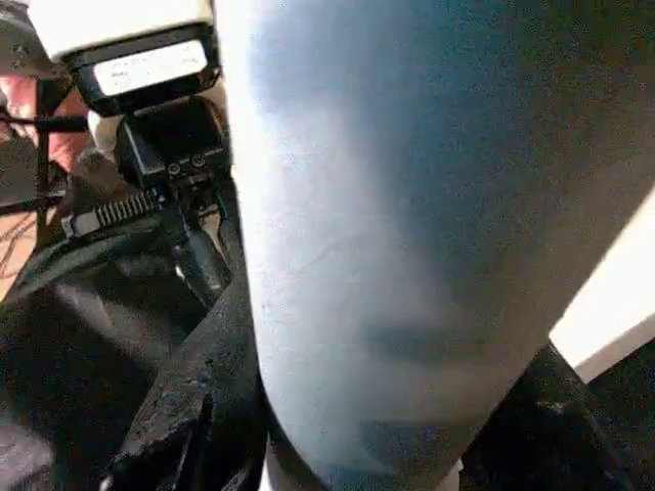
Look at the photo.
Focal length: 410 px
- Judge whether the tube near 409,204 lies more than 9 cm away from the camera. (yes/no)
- No.
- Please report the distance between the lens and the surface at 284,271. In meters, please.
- Around 0.054 m.
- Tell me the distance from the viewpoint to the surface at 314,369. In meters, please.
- Around 0.061 m.
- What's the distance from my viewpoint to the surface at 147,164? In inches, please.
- Around 7.2 in.
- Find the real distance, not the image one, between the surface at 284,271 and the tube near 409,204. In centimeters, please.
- Around 2.0 cm.
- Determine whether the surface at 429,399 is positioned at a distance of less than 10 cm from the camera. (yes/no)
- Yes.
